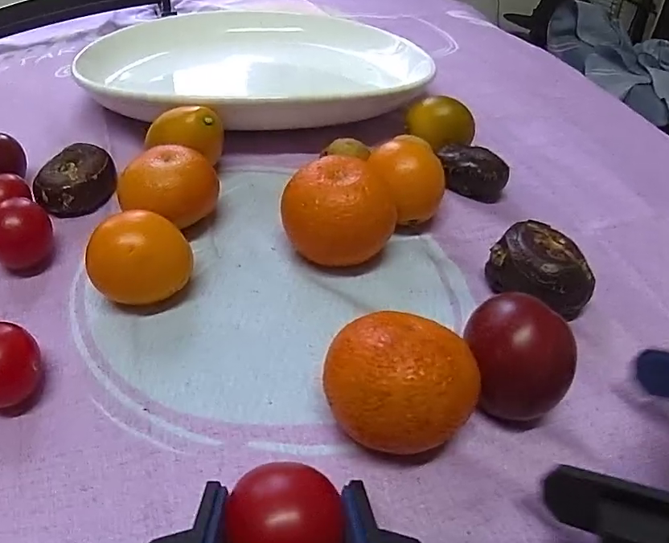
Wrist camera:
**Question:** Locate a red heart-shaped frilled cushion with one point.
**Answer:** No red heart-shaped frilled cushion in view

**Question:** Depth of the empty white oval dish at column 255, row 67 from the viewer (millimetres)? Digits only.
**Answer:** 365

**Question:** Which of these two is further from the camera: the surface at column 636, row 216, the surface at column 115, row 268?
**Answer:** surface at column 636, row 216

